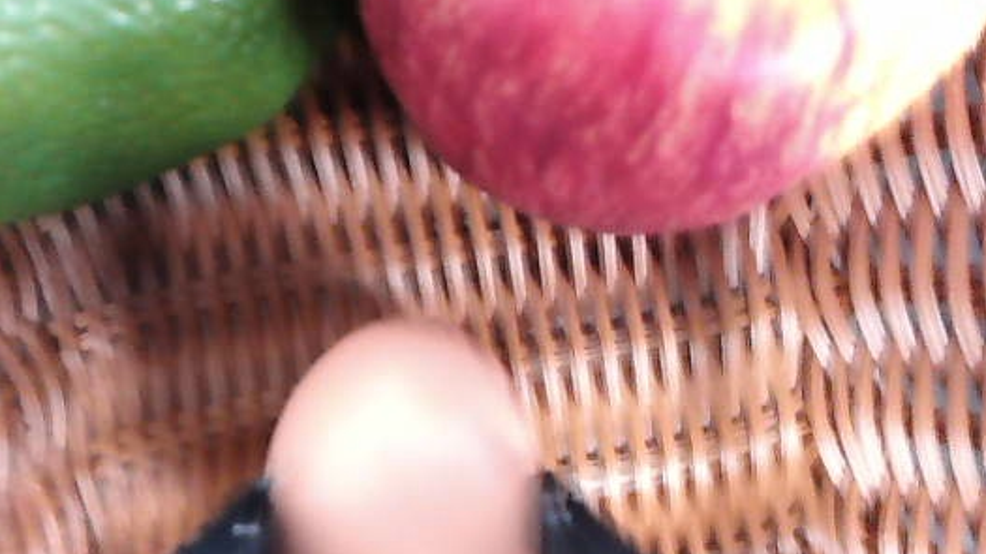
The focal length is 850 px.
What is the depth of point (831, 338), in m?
0.140
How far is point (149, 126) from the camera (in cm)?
11.0
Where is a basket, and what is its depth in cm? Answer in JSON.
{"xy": [36, 399], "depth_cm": 14.5}
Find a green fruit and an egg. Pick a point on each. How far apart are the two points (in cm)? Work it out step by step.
Green fruit: at (32, 27), depth ≈ 9.4 cm
Egg: at (402, 461), depth ≈ 10.9 cm
Difference across the image ≈ 6.5 cm
Depth difference = 10.9 - 9.4 = 1.5 cm
Total distance = √(difference across the image² + depth difference²) = √(6.5² + 1.5²) = 6.7 cm
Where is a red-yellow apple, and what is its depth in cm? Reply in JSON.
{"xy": [633, 38], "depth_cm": 7.3}
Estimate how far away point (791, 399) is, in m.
0.146
